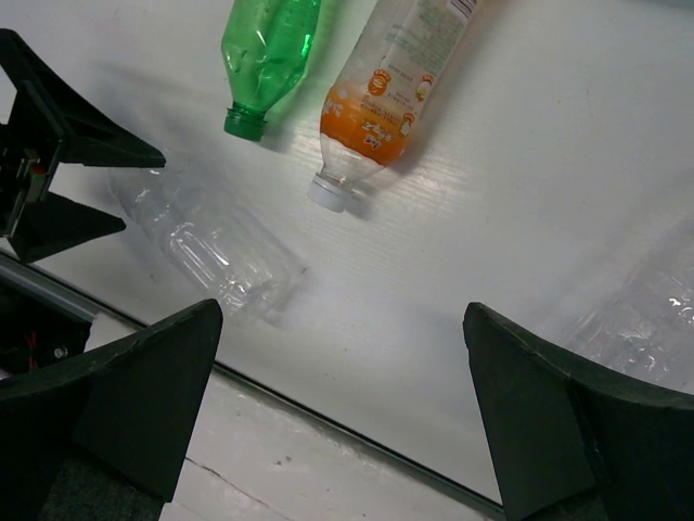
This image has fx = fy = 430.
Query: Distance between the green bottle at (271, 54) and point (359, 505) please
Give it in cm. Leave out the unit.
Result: 35.8
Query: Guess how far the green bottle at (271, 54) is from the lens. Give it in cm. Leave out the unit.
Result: 30.8
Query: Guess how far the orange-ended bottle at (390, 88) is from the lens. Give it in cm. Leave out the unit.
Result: 26.0
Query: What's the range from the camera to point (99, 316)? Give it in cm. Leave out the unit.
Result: 42.5
